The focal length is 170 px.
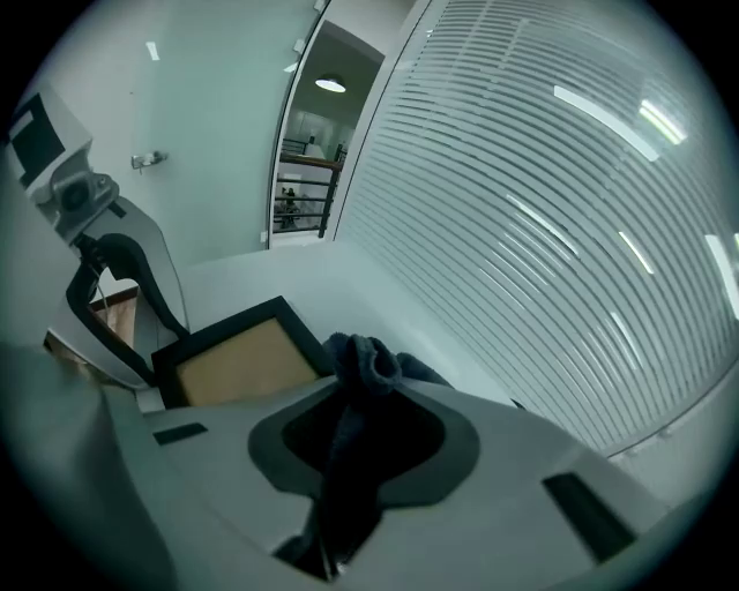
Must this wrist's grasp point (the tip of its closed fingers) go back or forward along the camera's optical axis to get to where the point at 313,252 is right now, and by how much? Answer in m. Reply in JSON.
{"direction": "forward", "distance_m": 0.128}

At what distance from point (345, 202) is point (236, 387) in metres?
0.549

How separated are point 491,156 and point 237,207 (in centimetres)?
138.9

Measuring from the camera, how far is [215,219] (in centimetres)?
90.6

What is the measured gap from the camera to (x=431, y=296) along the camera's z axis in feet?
1.282

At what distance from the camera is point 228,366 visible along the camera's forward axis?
0.093 m

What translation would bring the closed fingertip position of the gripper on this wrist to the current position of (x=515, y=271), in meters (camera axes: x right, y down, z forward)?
(0.262, -0.087, 0.145)

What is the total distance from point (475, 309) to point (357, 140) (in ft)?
1.764

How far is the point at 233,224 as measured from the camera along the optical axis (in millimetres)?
1022

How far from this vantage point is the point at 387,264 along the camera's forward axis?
0.464m

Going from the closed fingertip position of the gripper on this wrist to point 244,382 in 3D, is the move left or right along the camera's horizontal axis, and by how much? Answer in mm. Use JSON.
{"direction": "left", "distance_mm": 75}

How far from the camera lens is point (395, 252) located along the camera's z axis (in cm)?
43.5

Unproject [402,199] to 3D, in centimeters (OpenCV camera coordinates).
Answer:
(7.7, -21.8, 38.0)

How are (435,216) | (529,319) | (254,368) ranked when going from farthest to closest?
(435,216), (529,319), (254,368)

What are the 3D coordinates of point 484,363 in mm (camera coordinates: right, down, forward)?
(247, 155, 320)

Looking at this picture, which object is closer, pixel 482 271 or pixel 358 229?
pixel 482 271

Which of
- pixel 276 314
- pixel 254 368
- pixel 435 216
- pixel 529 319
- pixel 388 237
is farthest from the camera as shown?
pixel 388 237

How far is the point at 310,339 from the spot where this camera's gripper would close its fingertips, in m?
0.046

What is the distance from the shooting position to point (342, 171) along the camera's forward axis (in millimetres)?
478

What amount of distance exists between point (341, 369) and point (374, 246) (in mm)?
430

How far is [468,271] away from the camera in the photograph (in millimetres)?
317

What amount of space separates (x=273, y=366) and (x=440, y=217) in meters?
0.370

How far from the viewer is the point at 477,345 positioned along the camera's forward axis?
0.329m

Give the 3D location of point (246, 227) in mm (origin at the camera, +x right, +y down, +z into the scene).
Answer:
(-925, -475, 1106)

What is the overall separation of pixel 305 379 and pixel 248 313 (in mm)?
68

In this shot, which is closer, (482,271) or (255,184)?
(482,271)

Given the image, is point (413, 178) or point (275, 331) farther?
point (413, 178)
